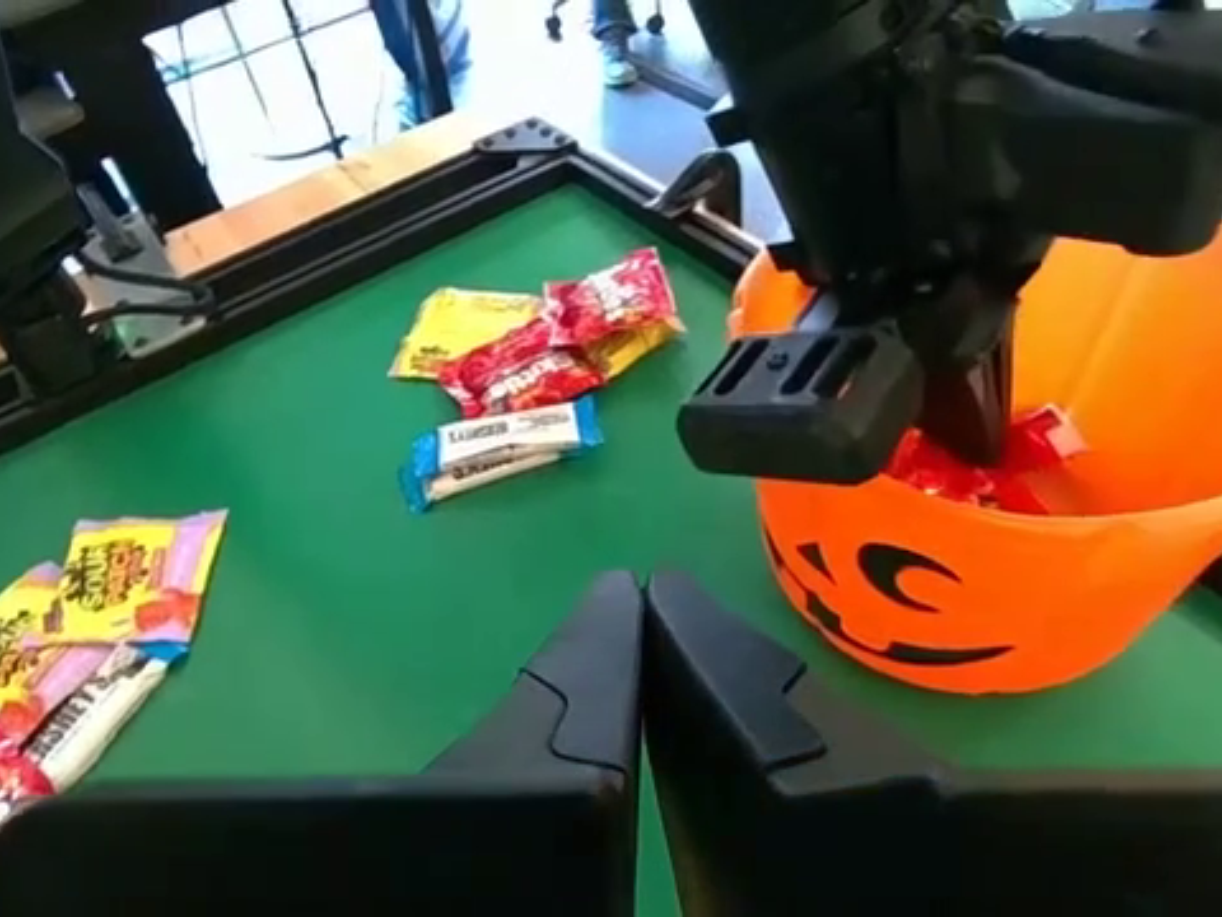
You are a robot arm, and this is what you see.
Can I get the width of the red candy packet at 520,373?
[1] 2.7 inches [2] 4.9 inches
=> 1
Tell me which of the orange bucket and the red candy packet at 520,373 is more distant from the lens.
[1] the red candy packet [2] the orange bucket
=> 1
